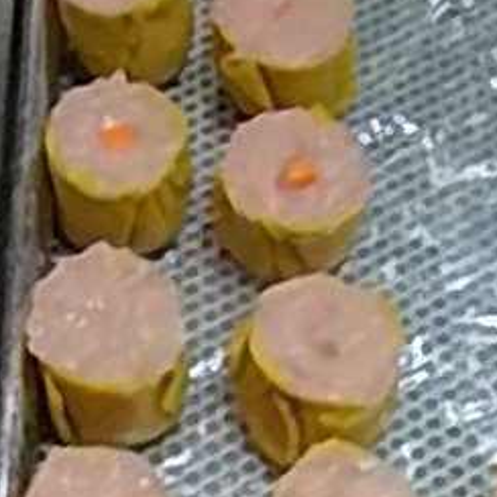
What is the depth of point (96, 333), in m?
0.33
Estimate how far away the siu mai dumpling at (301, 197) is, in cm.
36.6
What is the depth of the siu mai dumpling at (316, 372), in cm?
34.1
